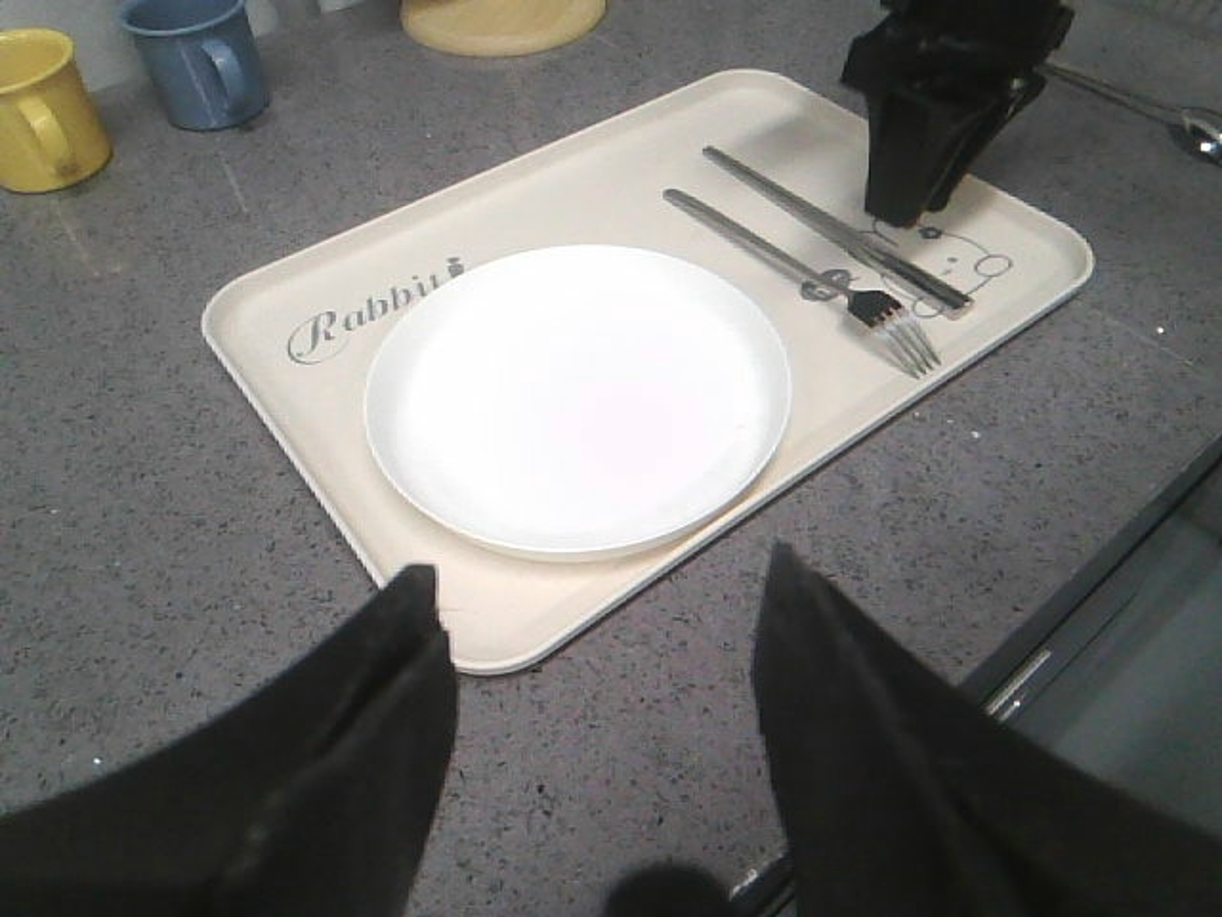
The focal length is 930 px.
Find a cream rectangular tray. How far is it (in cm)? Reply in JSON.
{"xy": [298, 325], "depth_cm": 46.0}
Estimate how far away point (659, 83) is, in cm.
60.8
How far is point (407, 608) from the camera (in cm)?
10.2
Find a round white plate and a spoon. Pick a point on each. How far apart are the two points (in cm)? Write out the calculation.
Round white plate: at (579, 400), depth ~ 41.3 cm
Spoon: at (1194, 125), depth ~ 53.7 cm
Offset in the image plane ~ 38.0 cm
Depth offset = 53.7 - 41.3 = 12.4 cm
Straight-line distance = sqrt(offset in the image plane**2 + depth offset**2) = sqrt(38.0**2 + 12.4**2) = 40.0 cm
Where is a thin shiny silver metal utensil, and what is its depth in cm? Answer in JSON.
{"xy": [867, 249], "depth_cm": 47.7}
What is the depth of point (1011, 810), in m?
0.069
